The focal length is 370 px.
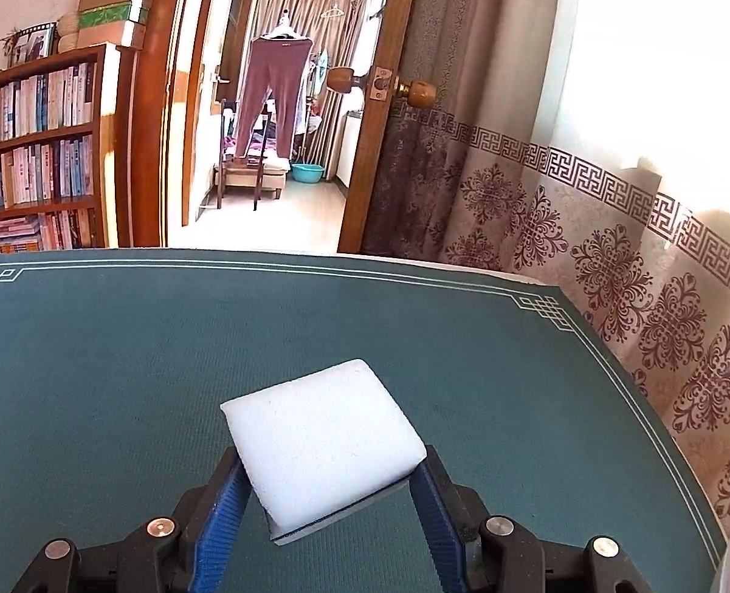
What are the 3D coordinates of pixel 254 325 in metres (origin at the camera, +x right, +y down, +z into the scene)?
(-0.084, 0.021, 0.276)

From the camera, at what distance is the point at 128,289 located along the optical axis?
0.28 meters

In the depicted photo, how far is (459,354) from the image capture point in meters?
0.31

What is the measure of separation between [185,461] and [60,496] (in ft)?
0.25

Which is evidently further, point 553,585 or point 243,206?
point 243,206

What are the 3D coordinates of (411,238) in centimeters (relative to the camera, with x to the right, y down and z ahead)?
(11.9, -15.0, 95.3)

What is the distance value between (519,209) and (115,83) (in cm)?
117.5

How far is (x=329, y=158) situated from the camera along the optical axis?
13.135 feet

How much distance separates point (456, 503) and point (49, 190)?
1426 millimetres

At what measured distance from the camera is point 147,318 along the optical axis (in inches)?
10.04

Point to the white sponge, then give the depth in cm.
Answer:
[325,446], 9.7 cm

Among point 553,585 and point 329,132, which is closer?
point 553,585

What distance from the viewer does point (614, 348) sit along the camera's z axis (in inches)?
15.51

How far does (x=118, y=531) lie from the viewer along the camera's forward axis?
0.12 m

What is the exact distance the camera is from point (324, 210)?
3155 millimetres

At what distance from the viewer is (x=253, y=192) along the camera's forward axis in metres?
3.20

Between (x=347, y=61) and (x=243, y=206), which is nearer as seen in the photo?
(x=243, y=206)

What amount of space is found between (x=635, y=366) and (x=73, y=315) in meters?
0.67
